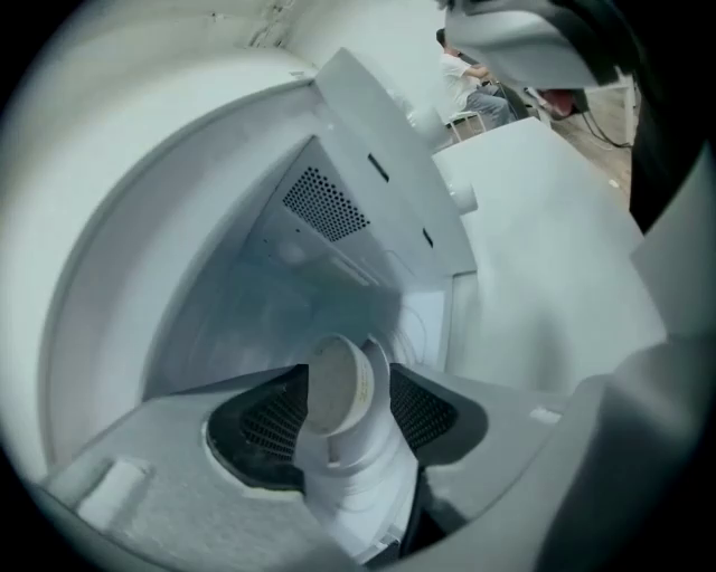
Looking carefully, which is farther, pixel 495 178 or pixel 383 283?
pixel 495 178

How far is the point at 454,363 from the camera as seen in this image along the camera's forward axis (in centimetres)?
16.4

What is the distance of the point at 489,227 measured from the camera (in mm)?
209

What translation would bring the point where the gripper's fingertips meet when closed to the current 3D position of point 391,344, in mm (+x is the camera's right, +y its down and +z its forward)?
(34, 16, 75)

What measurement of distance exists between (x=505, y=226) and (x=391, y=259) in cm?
19.4

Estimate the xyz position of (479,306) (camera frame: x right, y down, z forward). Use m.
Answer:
(0.149, 0.027, 0.174)

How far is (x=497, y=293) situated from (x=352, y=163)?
0.669 feet

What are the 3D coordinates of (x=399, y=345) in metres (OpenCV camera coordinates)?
(0.050, 0.068, 0.178)

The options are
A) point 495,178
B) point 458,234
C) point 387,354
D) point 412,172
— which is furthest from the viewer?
point 495,178

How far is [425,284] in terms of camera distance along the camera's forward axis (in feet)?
0.605

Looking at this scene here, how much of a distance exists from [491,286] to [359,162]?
0.652 feet

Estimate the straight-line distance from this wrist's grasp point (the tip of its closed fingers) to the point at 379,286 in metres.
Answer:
0.113

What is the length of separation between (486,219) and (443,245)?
0.140m

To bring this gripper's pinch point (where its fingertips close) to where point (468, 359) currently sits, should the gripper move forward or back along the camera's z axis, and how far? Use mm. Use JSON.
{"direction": "forward", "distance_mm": 46}

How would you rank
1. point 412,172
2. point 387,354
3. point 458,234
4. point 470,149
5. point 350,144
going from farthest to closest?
point 470,149, point 387,354, point 458,234, point 412,172, point 350,144

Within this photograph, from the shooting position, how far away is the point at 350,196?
11.2cm

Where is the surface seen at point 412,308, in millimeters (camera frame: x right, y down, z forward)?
(67, 29, 191)

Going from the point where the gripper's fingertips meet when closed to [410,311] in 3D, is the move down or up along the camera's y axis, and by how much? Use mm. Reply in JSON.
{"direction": "up", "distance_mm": 22}

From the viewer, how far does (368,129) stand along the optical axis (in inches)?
3.52

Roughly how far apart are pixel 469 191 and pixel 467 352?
16.9cm

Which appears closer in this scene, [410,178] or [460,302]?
[410,178]

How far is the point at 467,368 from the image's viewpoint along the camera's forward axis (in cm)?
15.2

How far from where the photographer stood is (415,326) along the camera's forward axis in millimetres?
178

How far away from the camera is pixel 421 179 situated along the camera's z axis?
0.118m

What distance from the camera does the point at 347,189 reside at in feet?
0.355

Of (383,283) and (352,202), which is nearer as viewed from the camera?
(352,202)

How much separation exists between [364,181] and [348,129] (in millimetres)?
37
